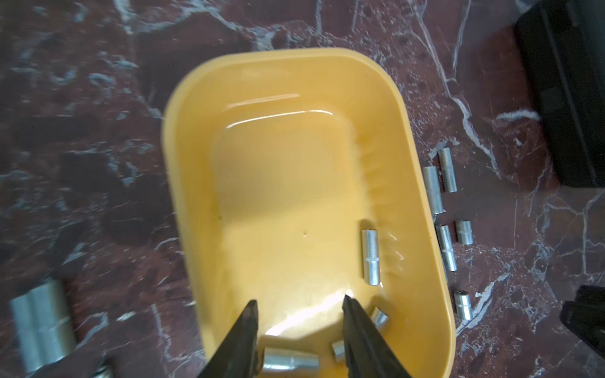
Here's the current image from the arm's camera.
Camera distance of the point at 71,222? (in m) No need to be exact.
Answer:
Somewhere near 0.16 metres.
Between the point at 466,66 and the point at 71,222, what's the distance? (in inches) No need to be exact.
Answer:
They're about 17 inches apart.
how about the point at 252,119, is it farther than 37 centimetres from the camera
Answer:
nope
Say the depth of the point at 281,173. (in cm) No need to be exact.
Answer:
Roughly 20 centimetres.
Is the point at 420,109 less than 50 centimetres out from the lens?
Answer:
yep
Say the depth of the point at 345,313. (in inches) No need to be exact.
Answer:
Around 4 inches.
